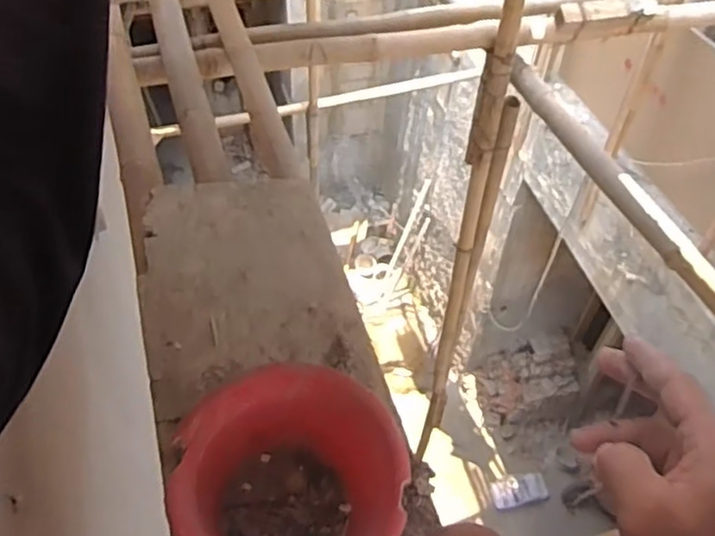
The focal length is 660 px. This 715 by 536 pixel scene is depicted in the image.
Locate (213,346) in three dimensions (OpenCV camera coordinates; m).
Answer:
(-0.221, 0.121, 1.015)

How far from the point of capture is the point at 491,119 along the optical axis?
6.934 feet

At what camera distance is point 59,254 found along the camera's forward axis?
257 mm

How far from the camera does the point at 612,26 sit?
203.9 cm

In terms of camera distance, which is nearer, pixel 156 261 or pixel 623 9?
pixel 156 261

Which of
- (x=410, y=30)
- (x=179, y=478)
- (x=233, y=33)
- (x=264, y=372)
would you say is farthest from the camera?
(x=410, y=30)

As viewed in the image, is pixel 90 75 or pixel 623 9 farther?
pixel 623 9

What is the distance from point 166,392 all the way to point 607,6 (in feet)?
5.76

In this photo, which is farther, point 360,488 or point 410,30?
point 410,30

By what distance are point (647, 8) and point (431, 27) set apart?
27.89 inches

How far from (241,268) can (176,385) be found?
0.25 meters

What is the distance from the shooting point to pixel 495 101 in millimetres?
2056

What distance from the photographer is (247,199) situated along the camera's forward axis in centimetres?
125.0

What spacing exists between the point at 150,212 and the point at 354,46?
0.89 m

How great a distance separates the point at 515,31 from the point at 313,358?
1267 mm

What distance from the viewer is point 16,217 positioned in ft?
0.74

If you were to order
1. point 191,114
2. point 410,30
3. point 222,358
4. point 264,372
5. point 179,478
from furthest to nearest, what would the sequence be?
point 410,30, point 191,114, point 222,358, point 264,372, point 179,478

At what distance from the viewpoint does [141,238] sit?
1.18 metres

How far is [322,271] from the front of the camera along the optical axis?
112.6cm

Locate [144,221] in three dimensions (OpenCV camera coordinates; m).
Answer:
(-0.383, -0.082, 1.200)

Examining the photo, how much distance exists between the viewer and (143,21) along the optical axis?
5.680 ft

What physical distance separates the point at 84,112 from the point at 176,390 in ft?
2.57

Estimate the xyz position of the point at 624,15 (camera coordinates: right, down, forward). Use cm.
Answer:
(79.6, -75.0, 200.4)
